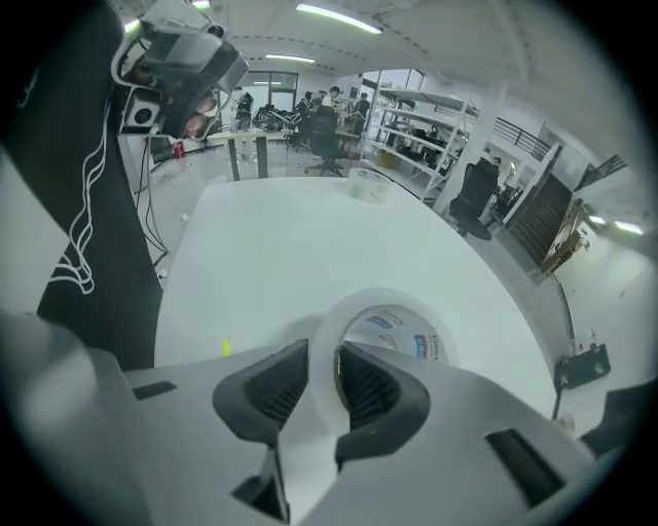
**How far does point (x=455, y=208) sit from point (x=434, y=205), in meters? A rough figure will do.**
0.70 meters

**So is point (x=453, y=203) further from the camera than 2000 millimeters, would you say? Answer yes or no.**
no

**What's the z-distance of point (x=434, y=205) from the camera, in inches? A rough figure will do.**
65 inches

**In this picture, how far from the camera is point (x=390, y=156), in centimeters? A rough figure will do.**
198 centimeters

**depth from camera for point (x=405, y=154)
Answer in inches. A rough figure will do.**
64 inches

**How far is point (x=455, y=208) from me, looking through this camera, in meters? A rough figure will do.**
1.05 meters

